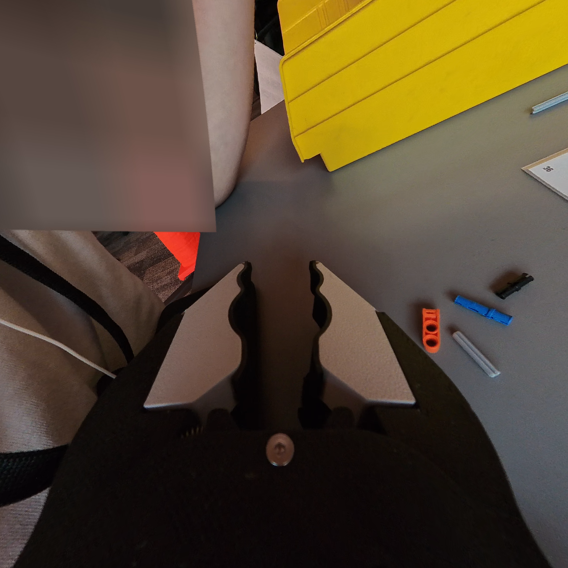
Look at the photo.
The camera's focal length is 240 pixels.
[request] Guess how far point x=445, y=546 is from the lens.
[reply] ~38 mm
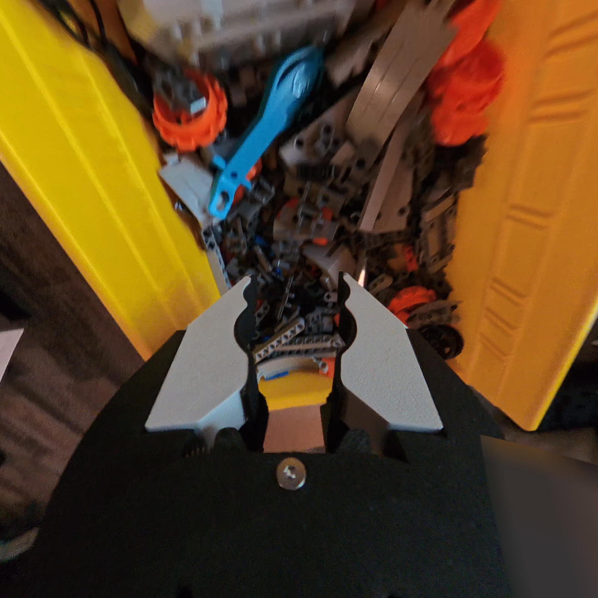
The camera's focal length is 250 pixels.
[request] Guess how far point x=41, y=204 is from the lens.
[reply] ~87 mm
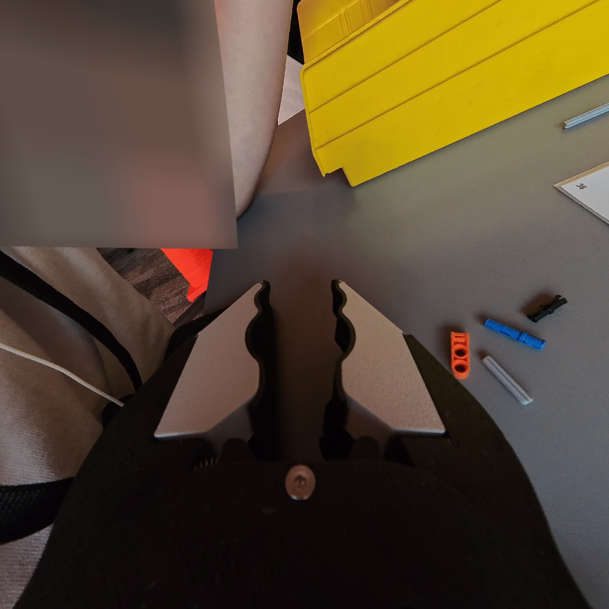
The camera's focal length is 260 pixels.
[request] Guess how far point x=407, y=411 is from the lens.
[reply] ~67 mm
